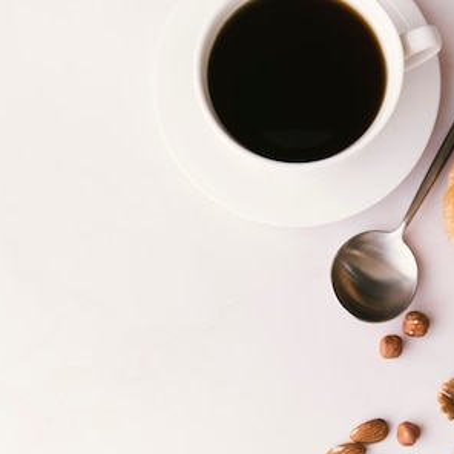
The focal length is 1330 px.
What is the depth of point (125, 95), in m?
0.663
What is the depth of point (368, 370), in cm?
66.2
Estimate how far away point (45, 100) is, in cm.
66.3
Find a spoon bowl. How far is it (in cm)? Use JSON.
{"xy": [375, 275], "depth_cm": 65.5}
